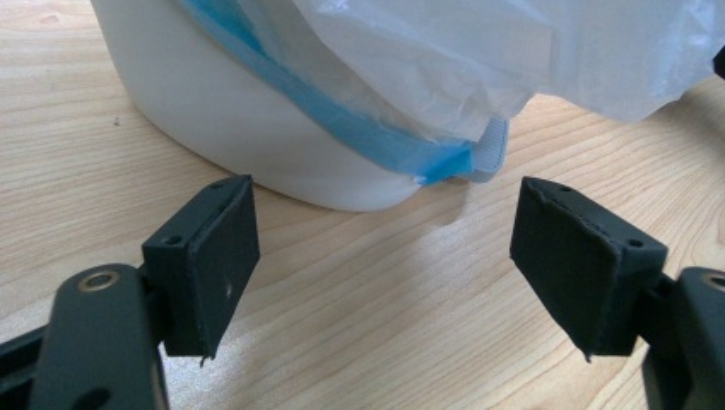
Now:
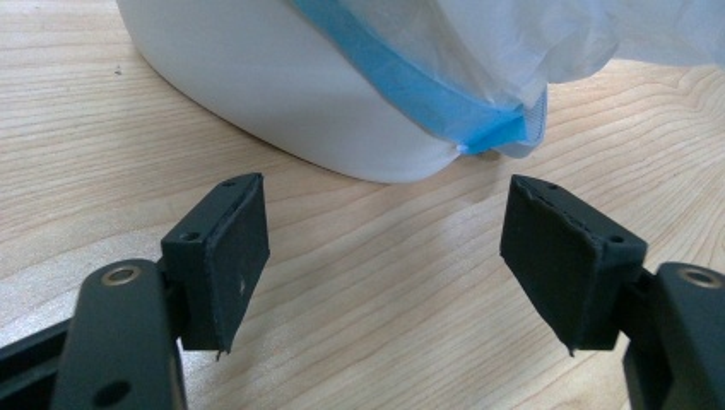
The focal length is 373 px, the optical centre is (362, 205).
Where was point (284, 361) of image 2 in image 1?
[260, 377]
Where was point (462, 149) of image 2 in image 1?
[420, 180]
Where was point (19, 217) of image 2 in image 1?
[30, 257]
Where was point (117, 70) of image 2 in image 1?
[115, 122]
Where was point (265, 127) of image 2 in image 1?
[245, 167]
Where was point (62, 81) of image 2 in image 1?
[68, 134]
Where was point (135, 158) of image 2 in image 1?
[131, 199]
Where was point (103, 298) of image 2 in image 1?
on the gripper
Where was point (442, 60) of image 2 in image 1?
[381, 111]
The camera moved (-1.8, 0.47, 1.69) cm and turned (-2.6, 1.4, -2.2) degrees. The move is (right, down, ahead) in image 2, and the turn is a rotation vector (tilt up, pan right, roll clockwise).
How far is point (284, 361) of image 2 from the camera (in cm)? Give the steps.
In image 1: (260, 377)
Lens distortion: small
With the camera's turn undone = (260, 377) rotated by (2.6, -1.4, 2.2) degrees = (246, 354)
Shift in x = 246 - 284 = -38 px
Pixels from centre = 246 - 362 = -116 px
Depth = (focal length * move right - pixels from centre * move ahead) / shift = (373 * (-1.8) - (-116) * 1.69) / (-38) = (-671.4 - (-196.04)) / (-38) = -475.36 / (-38) = 12.5 cm
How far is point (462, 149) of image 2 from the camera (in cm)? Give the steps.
In image 1: (420, 180)
Lens distortion: small
With the camera's turn undone = (420, 180) rotated by (2.6, -1.4, 2.2) degrees = (412, 165)
Shift in x = 412 - 462 = -50 px
Pixels from centre = 412 - 362 = 50 px
Depth = (focal length * move right - pixels from centre * move ahead) / shift = (373 * (-1.8) - 50 * 1.69) / (-50) = (-671.4 - 84.5) / (-50) = -755.9 / (-50) = 15.1 cm
